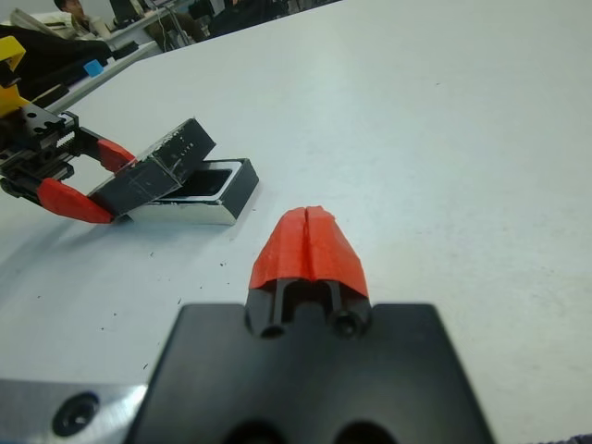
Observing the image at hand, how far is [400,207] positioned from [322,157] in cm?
8.4

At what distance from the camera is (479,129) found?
0.19m

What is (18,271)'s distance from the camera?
24.0 centimetres

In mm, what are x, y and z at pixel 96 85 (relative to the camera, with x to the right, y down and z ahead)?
(-612, -452, 798)

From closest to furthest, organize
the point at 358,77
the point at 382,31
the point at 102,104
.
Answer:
the point at 358,77
the point at 382,31
the point at 102,104

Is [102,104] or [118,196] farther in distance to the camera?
[102,104]

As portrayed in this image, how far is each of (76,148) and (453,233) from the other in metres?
0.30

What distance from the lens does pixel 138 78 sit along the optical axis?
0.60 meters

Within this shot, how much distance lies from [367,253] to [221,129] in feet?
0.80

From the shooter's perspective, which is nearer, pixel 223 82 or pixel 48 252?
pixel 48 252

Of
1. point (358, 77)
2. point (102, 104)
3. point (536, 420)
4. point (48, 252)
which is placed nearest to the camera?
point (536, 420)

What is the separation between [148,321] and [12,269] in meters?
0.20

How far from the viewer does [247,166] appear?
20.8 cm

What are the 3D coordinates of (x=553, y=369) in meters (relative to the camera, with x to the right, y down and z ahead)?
(0.087, 0.046, 0.095)

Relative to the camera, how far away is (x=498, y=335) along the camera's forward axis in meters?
0.11

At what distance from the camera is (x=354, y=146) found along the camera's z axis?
218 millimetres

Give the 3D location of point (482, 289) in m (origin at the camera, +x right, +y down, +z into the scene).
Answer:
(0.077, 0.022, 0.120)

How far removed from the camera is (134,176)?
0.19 metres

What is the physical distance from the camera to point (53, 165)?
0.723 ft

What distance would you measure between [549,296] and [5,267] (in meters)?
0.41

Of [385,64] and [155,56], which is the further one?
[155,56]

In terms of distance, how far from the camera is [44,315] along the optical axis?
0.624ft

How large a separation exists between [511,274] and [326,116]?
206mm
